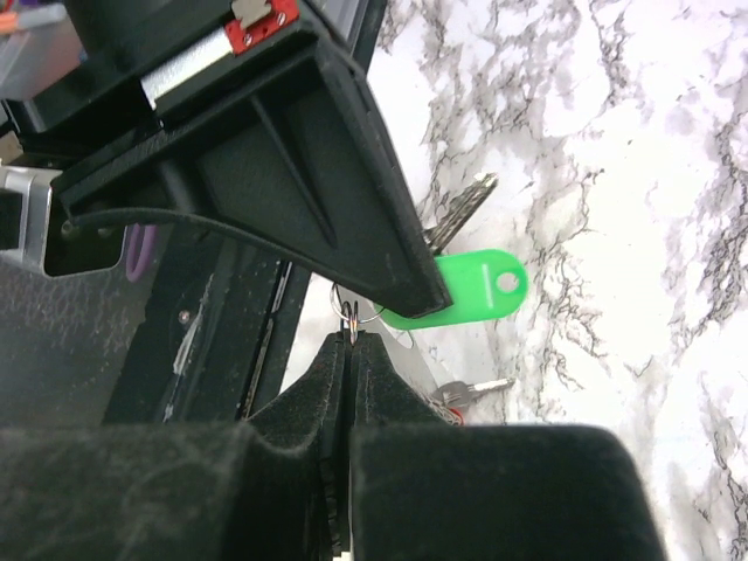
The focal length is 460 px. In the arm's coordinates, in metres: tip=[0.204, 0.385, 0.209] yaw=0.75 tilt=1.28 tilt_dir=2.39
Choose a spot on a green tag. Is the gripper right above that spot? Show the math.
Green tag: pixel (473, 286)
Where the gripper would land: (434, 416)
Error right in the image ≈ 0.038 m
Error up in the image ≈ 0.013 m
Image right, in the arm's axes = (cos(yaw), sin(yaw)) = (cos(0.75), sin(0.75)) = (0.732, 0.682)
Image up, in the arm's axes = (-sin(yaw), cos(yaw)) = (-0.682, 0.732)
Move = error right * image right + error up * image up = 0.038 * (0.732, 0.682) + 0.013 * (-0.682, 0.732) = (0.019, 0.035) m
New position = tip + move = (0.204, 0.385) + (0.019, 0.035) = (0.223, 0.420) m
Distance to move = sqrt(0.019^2 + 0.035^2) = 0.040 m
Lined up (within 0.02 m)? 0.040 >= 0.02, so no
